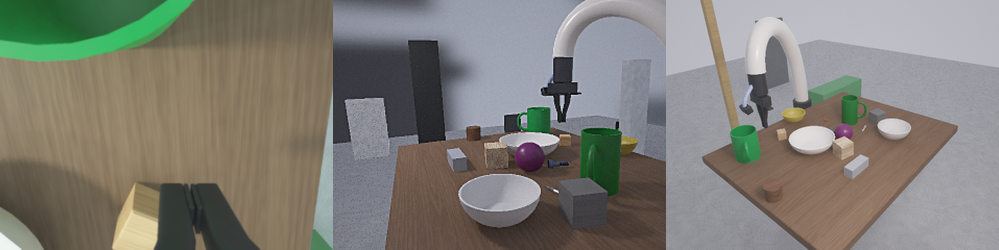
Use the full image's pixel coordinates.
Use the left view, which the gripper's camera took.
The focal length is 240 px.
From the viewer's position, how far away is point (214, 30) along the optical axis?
0.141 metres

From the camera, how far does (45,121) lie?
15.1cm

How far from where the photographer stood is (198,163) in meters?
0.167

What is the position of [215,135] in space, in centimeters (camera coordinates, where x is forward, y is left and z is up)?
(16.1, -3.2, -0.7)

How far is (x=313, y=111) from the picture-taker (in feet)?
0.523

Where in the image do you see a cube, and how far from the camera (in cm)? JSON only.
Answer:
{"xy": [137, 220], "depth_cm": 14.1}

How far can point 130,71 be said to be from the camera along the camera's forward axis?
0.475ft

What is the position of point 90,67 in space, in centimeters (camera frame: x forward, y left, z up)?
(14.3, 4.6, 3.4)

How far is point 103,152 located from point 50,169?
39 mm

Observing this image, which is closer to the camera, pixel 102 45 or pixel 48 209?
pixel 102 45

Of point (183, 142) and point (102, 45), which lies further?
point (183, 142)

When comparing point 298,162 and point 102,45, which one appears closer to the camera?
point 102,45

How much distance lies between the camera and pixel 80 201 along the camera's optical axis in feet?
0.561

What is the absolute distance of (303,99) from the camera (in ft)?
0.514

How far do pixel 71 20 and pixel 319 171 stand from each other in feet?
0.607

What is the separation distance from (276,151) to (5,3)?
0.165m

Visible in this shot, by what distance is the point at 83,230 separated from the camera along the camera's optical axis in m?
0.179

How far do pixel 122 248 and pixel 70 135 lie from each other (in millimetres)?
77
